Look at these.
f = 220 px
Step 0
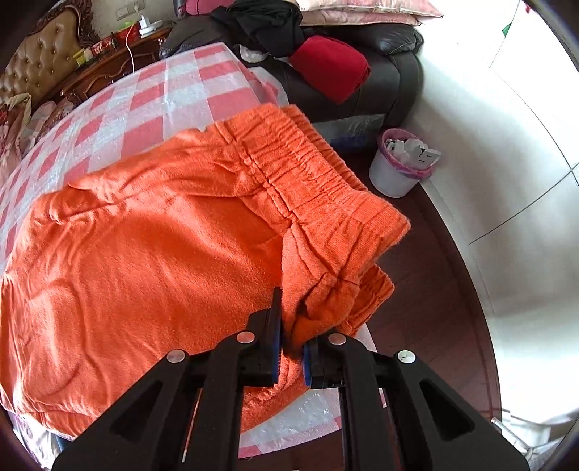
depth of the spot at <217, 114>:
19.6 centimeters
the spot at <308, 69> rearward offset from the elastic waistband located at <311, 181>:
30.4 centimeters
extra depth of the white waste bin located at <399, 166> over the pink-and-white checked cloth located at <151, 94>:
45.5 centimeters
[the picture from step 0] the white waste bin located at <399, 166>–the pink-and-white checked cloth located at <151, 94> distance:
72.9 centimeters
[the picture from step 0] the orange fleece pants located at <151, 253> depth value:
13.0 centimeters
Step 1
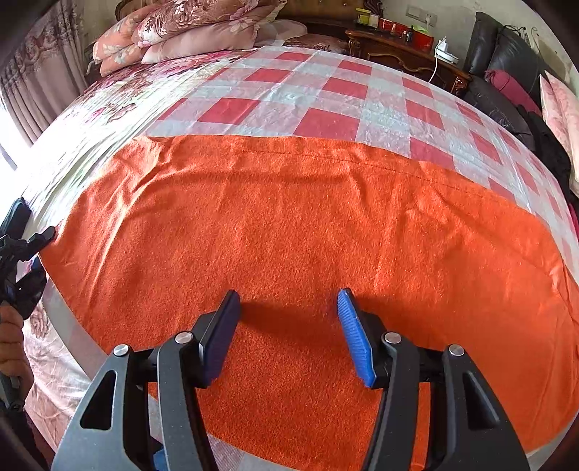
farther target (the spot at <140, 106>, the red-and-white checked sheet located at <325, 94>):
the spot at <140, 106>
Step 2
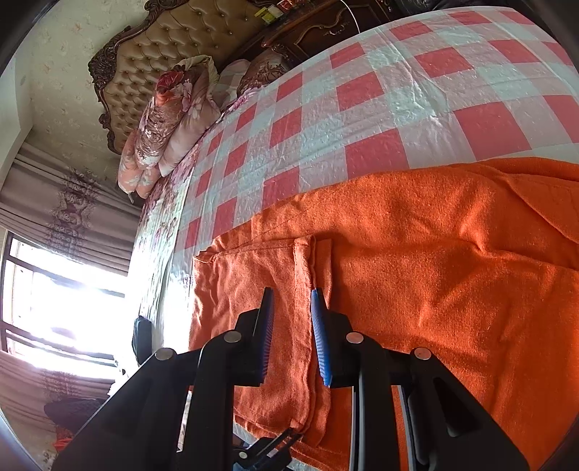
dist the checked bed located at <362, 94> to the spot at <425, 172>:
15.5 centimeters
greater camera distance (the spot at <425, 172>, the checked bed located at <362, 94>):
the checked bed located at <362, 94>
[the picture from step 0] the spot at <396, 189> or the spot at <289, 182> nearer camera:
the spot at <289, 182>
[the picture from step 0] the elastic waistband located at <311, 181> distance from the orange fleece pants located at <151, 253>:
11.6 centimeters
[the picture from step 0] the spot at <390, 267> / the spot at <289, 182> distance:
74.3 centimeters
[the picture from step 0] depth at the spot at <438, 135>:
66.4 centimeters
